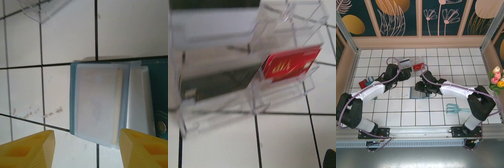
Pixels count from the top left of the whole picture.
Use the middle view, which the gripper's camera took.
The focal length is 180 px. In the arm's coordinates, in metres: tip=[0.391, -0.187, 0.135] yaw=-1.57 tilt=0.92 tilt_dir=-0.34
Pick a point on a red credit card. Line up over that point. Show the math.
Red credit card: at (290, 63)
Going straight down, the gripper lands at: (190, 161)
Gap right in the image: about 0.100 m
Gap up in the image: about 0.113 m
Image right, in the arm's axes = (cos(yaw), sin(yaw)) = (cos(-1.57), sin(-1.57)) = (0.001, -1.000)
Image up, in the arm's axes = (-sin(yaw), cos(yaw)) = (1.000, 0.001)
Move = gap right * image right + gap up * image up = 0.100 * (0.001, -1.000) + 0.113 * (1.000, 0.001) = (0.113, -0.100) m
Goal = tip + move = (0.391, -0.187) + (0.113, -0.100) = (0.504, -0.287) m
Distance to move = sqrt(0.113^2 + (-0.100)^2) = 0.151 m
Lined up before the move (within 0.02 m)? 0.151 >= 0.02, so no
